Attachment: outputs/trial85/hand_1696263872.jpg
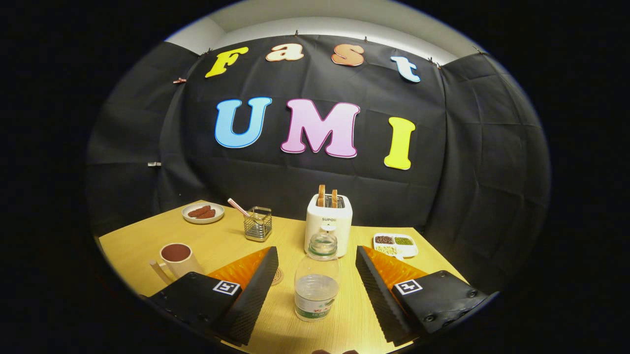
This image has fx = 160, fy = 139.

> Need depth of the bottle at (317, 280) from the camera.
0.138 metres
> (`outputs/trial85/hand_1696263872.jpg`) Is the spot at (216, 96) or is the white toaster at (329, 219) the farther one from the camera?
the spot at (216, 96)
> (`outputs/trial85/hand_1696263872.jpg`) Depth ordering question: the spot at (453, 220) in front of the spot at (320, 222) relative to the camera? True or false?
false
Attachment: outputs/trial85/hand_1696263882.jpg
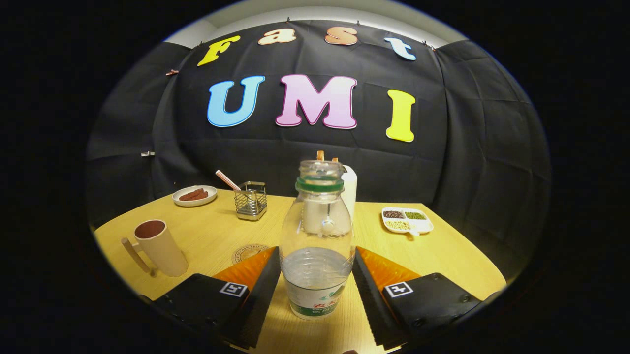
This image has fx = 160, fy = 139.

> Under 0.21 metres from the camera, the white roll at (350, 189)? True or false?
false
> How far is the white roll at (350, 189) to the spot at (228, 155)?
0.637 metres
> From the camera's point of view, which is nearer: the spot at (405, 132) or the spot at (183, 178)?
the spot at (405, 132)
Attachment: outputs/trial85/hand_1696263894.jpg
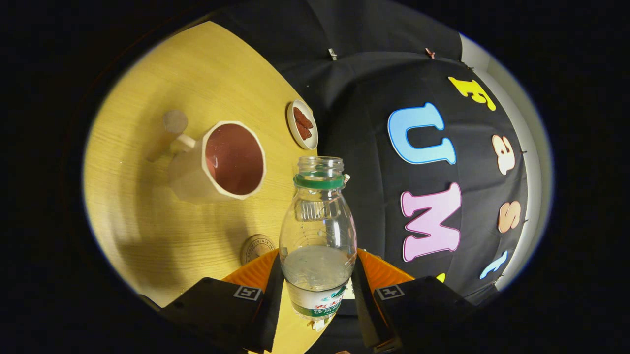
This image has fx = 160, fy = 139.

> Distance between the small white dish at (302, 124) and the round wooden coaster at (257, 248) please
0.470 metres
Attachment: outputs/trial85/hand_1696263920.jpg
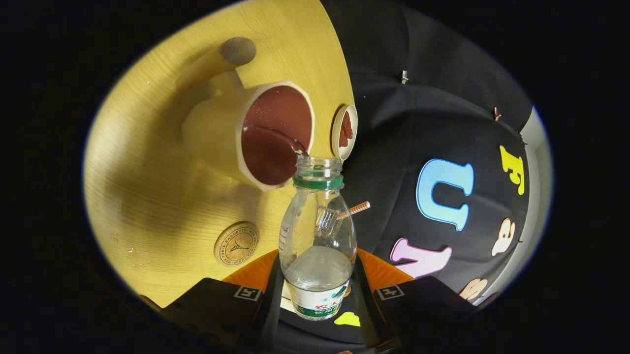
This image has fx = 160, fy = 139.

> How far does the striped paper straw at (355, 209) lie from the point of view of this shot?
0.292 metres
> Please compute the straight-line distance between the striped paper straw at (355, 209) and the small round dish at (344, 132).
0.324 metres
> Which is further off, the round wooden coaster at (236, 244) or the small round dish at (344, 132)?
the small round dish
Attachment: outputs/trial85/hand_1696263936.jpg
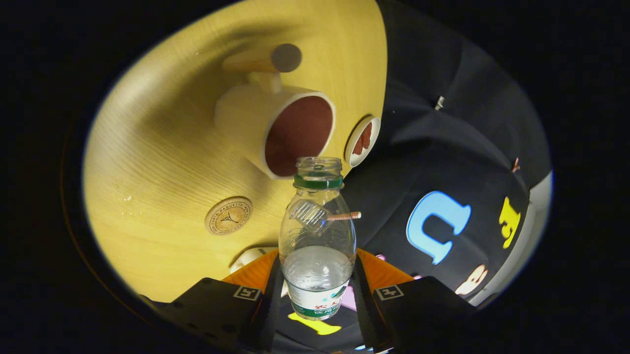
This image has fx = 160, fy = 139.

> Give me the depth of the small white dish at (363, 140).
0.507 metres
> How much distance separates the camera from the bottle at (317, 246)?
0.094 metres
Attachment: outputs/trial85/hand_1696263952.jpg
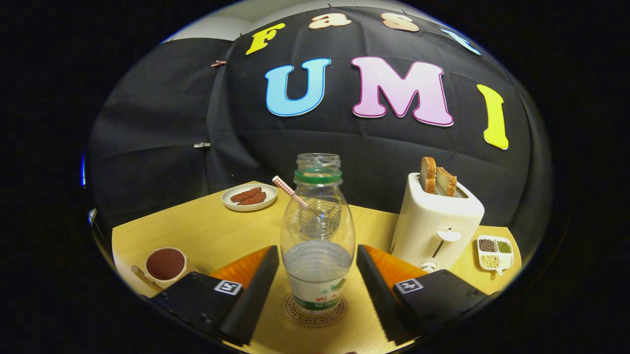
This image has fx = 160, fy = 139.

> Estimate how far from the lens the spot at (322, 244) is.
0.103 metres
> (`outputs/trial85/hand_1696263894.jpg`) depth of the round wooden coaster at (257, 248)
0.237 metres
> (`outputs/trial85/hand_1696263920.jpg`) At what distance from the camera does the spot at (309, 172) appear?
0.094 metres
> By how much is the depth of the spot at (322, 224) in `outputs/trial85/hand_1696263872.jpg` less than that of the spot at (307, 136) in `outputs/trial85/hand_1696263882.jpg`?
0.262 metres
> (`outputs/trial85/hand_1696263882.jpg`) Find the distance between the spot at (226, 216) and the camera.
0.411 metres
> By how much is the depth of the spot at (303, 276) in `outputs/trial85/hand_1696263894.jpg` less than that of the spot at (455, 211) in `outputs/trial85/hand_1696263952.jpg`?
0.047 metres
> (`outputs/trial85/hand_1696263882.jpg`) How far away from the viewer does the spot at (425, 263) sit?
0.229 metres
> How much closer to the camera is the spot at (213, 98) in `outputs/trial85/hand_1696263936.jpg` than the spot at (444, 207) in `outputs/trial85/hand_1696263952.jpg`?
0.031 metres
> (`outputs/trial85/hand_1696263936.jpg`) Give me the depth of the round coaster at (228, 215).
0.235 metres
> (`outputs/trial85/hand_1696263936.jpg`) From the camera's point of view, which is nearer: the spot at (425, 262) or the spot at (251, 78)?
the spot at (251, 78)
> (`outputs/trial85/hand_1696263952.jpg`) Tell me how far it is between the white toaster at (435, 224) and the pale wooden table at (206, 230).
0.486 metres
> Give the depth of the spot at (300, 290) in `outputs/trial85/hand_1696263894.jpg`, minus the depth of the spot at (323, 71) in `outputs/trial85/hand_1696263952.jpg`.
-0.382 metres
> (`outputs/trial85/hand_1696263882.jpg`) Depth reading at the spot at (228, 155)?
0.680 metres
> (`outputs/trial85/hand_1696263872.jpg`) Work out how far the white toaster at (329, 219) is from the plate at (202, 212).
0.559 metres
